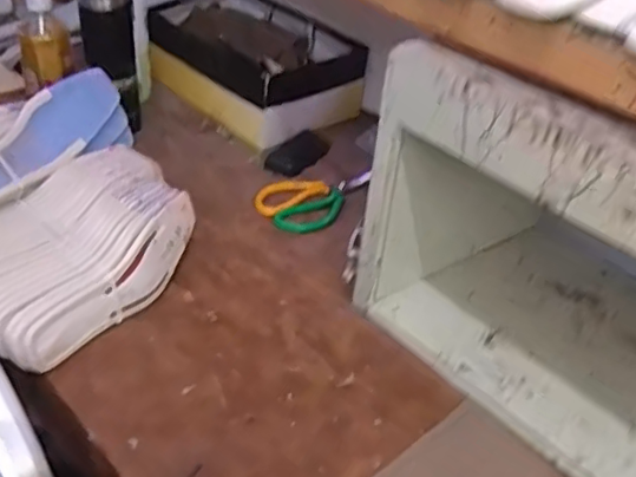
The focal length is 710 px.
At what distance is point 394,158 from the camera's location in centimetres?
63.6

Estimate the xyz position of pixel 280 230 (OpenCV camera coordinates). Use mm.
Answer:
(-46, -9, 862)

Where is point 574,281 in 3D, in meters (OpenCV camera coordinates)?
(0.289, 0.049, 0.801)

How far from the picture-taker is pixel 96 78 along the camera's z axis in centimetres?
78.3

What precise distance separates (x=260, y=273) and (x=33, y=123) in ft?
0.951

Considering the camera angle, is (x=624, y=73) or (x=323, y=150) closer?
(x=624, y=73)

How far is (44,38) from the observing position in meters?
0.923

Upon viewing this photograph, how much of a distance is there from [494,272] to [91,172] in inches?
18.26

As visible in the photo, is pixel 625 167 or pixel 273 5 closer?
pixel 625 167

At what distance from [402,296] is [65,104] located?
0.419m

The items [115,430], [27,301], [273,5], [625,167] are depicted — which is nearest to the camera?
[625,167]

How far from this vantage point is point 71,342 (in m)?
0.651

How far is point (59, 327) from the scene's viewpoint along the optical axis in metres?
0.639

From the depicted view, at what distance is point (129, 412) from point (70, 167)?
12.38 inches

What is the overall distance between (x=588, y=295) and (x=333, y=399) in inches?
12.99

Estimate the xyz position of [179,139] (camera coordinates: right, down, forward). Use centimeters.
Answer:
(-19.8, -14.1, 101.7)

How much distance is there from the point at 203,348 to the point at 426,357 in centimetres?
21.4

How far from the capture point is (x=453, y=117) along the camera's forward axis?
22.21 inches

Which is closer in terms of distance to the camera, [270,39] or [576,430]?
[576,430]

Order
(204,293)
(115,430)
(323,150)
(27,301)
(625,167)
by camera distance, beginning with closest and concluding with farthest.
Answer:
(625,167) → (115,430) → (27,301) → (204,293) → (323,150)

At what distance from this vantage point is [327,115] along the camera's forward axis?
102.2cm

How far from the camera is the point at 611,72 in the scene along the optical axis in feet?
1.594

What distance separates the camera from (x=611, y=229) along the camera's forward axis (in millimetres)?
491
